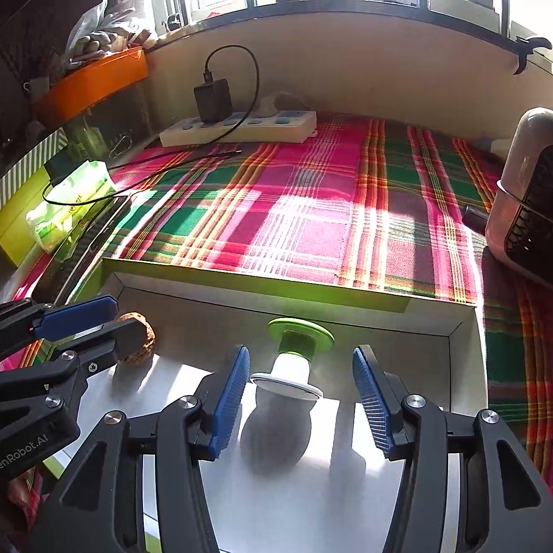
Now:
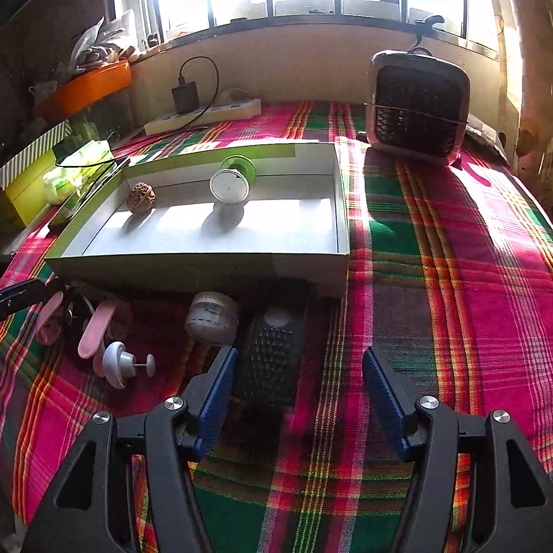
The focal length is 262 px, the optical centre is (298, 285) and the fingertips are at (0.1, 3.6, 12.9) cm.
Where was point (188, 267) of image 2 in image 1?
out of view
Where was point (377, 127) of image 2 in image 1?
[512, 235]
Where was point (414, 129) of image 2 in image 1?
out of view
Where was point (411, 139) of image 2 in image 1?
[545, 263]
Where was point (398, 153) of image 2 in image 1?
[521, 272]
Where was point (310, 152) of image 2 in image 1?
[428, 310]
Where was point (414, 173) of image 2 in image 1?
[538, 320]
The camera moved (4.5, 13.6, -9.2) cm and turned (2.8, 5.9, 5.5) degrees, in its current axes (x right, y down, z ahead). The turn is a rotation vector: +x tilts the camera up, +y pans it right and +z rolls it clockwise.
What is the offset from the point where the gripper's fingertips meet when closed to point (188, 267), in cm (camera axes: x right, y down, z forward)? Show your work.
Same point in image 1: out of view, so can't triangulate
Depth by eye ≈ 13.7 cm
Right of the camera ≈ -6.1 cm
Down from the camera ≈ -1.0 cm
Offset = (right, down, depth) - fingertips = (-6.1, -1.0, 13.7) - (0.1, 3.6, 12.9) = (-6.2, -4.6, 0.8) cm
Between the fingers? no
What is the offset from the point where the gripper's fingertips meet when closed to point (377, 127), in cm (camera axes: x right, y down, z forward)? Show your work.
Same point in image 1: (512, 235)
Lens distortion: too large to triangulate
Depth by eye ≈ 24.9 cm
Right of the camera ≈ 9.0 cm
Down from the camera ≈ -17.9 cm
Offset = (right, down, depth) - fingertips = (9.0, -17.9, 24.9) - (0.1, 3.6, 12.9) = (8.9, -21.5, 12.0) cm
Between the fingers? no
